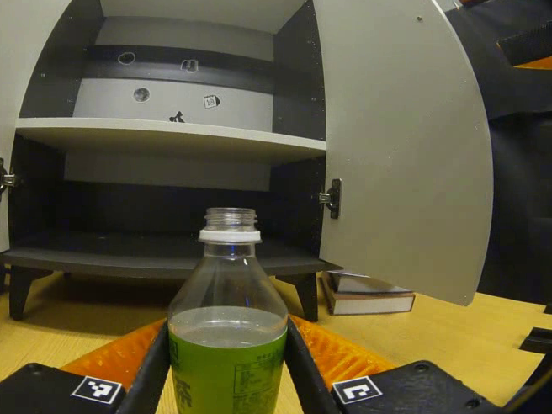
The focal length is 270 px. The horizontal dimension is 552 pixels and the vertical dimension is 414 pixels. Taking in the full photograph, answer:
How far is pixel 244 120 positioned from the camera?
611mm

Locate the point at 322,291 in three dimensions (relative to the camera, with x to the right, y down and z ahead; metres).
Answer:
(0.113, 0.220, 0.590)

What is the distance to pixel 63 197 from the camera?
17.16 inches

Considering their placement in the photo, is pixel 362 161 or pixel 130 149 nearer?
pixel 362 161

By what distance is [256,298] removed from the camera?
0.111 m

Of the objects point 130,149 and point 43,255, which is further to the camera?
point 130,149

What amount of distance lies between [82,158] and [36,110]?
211mm

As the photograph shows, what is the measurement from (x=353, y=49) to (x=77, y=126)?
0.402 meters

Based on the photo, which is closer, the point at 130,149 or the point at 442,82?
the point at 442,82

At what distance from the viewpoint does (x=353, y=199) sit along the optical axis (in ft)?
1.168

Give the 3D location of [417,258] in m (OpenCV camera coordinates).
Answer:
(0.152, 0.061, 0.252)

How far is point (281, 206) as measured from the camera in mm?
566

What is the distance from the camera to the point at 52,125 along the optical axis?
22.6 cm

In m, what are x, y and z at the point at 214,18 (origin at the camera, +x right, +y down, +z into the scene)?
(-0.134, -0.563, 0.526)

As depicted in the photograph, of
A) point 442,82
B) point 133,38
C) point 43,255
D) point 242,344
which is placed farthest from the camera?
point 133,38

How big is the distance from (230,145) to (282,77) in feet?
1.056

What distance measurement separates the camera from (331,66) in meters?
0.386

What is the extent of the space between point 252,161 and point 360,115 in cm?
27.9

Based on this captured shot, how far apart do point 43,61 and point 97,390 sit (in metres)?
0.447

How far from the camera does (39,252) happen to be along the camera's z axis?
0.250 meters

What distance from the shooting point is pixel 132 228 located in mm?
515

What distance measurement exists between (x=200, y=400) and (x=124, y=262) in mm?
262

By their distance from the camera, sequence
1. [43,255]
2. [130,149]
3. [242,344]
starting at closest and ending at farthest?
[242,344], [43,255], [130,149]
